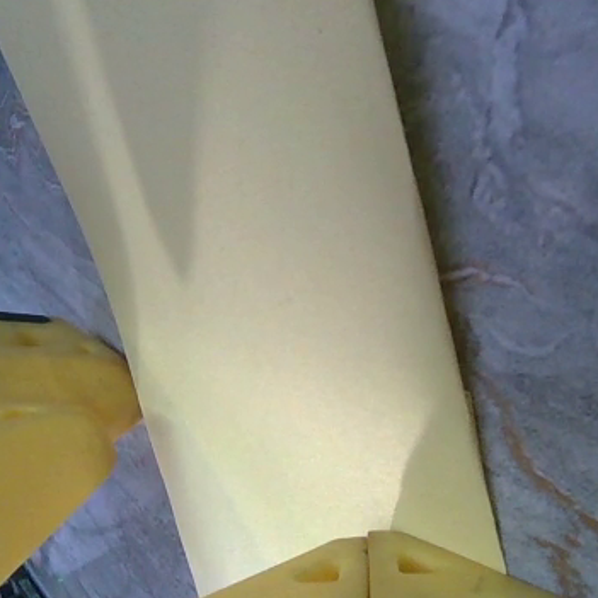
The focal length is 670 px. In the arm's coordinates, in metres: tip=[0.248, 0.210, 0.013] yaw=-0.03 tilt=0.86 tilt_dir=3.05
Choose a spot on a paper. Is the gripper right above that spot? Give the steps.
Paper: pixel (195, 50)
Spot straight below the gripper: (383, 560)
Error right in the picture ≈ -0.033 m
Error up in the picture ≈ 0.068 m
Picture right, in the arm's axes = (cos(yaw), sin(yaw)) = (cos(-0.03), sin(-0.03)) = (1.000, -0.030)
Picture up, in the arm's axes = (-sin(yaw), cos(yaw)) = (0.030, 1.000)
Move = error right × picture right + error up × picture up = -0.033 × (1.000, -0.030) + 0.068 × (0.030, 1.000) = (-0.031, 0.069) m
Goal = tip + move = (0.248, 0.210) + (-0.031, 0.069) = (0.217, 0.279) m
Distance to move = √((-0.031)² + 0.069²) = 0.076 m
Lined up (within 0.02 m)? 0.076 ≥ 0.02, so no
